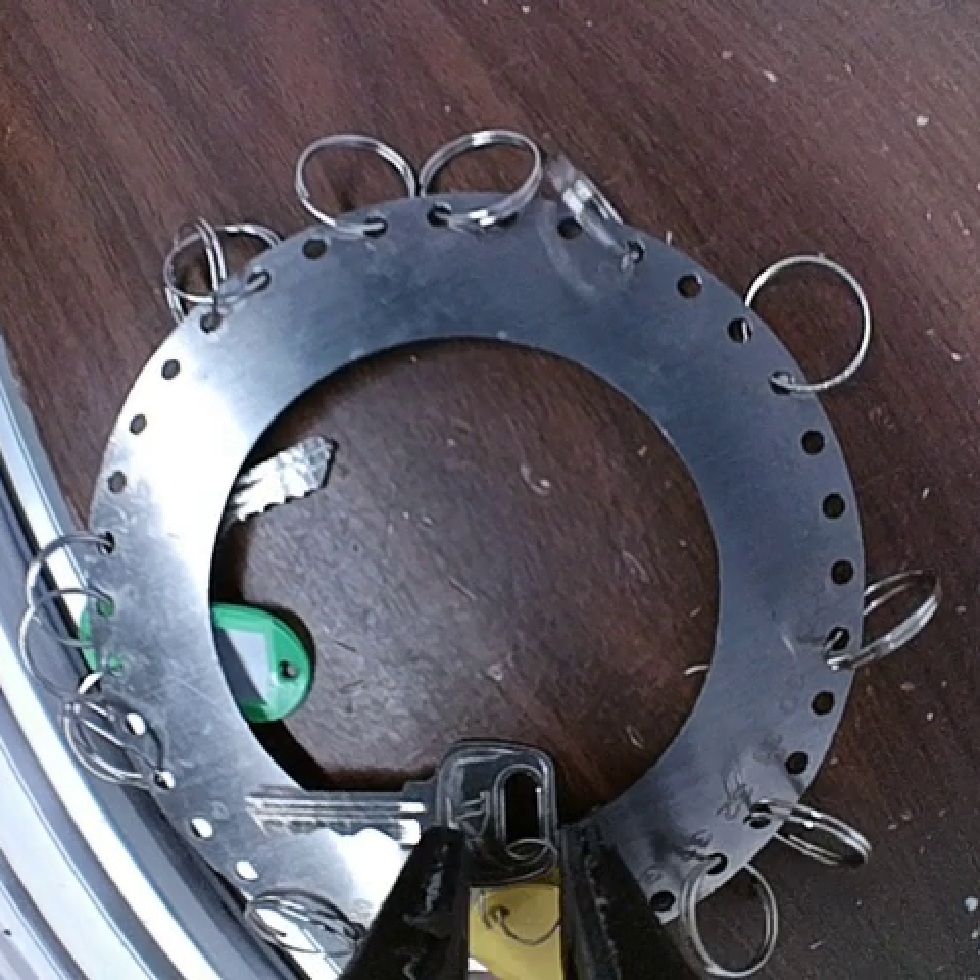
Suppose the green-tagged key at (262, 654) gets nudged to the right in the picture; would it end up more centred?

Yes

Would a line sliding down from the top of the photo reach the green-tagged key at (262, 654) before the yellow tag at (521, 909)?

Yes

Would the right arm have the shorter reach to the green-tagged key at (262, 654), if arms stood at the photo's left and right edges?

No

